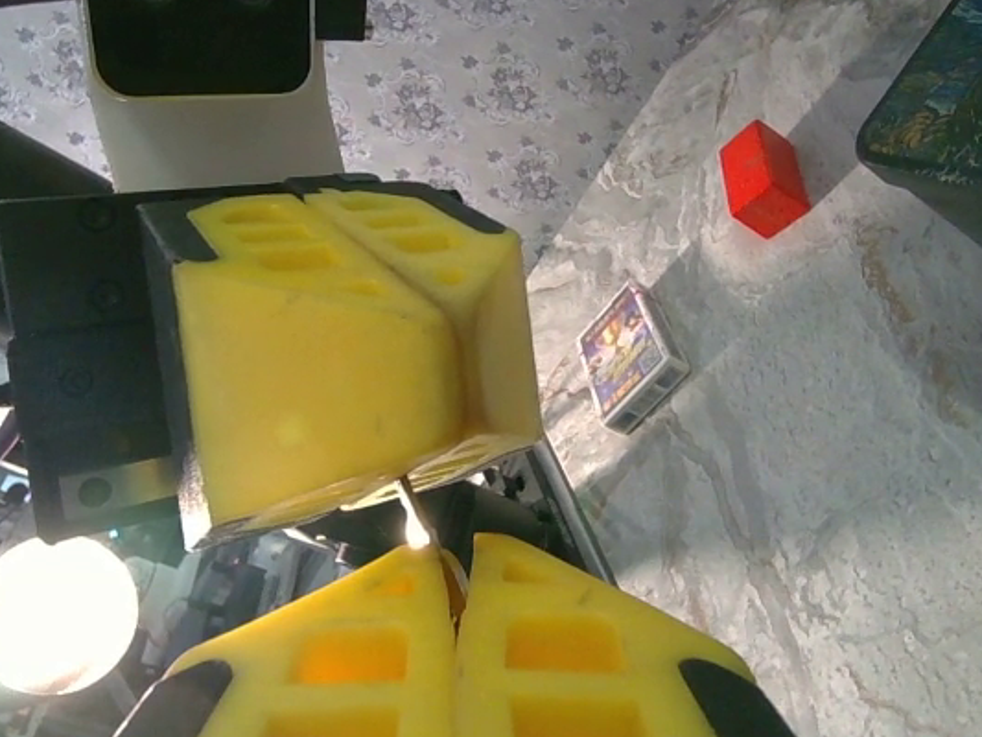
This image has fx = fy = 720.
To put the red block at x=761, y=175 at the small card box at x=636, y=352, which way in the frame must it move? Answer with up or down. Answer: down
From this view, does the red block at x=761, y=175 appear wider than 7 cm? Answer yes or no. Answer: no
